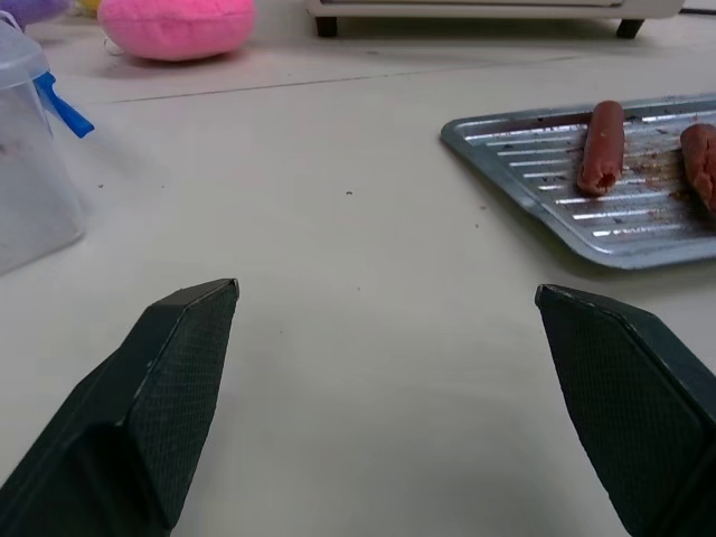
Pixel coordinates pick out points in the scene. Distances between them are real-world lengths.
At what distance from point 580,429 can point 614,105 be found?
0.213 metres

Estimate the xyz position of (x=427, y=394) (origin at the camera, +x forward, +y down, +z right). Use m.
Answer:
(0.112, 0.031, 0.020)

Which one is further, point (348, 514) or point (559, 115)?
point (559, 115)

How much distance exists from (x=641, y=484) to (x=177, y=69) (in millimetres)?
351

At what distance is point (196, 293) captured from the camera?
8.5 cm

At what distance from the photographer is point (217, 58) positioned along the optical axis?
1.089 ft

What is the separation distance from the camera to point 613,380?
2.84 inches

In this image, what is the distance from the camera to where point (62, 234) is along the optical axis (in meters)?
0.158

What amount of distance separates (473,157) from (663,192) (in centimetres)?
8.3

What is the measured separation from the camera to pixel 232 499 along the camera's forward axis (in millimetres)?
92

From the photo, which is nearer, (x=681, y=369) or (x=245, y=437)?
(x=681, y=369)

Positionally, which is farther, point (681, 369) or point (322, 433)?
point (322, 433)

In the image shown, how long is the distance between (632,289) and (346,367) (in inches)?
3.87

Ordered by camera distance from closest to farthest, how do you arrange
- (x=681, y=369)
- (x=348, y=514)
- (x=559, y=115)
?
1. (x=681, y=369)
2. (x=348, y=514)
3. (x=559, y=115)

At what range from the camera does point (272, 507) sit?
0.092m

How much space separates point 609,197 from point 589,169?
15 mm

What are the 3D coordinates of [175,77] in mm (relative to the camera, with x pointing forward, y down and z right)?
(306, -136, -121)

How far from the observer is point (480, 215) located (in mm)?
178

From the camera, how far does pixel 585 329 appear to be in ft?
0.266

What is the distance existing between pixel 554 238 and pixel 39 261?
187mm

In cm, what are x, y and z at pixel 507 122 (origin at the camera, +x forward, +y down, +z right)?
(23.3, -8.0, 8.4)

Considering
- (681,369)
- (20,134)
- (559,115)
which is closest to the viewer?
(681,369)

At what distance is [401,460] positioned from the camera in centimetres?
10.0
